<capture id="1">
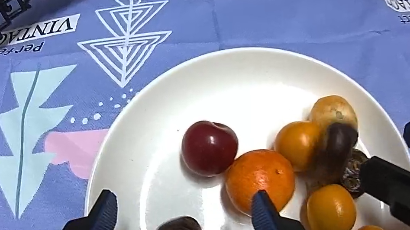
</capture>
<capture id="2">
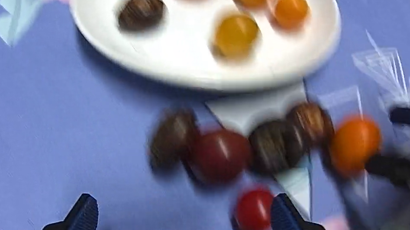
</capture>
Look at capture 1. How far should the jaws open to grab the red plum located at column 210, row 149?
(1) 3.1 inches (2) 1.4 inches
(2) 1.4 inches
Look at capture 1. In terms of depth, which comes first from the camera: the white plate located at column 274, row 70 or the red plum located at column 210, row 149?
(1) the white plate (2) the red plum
(2) the red plum
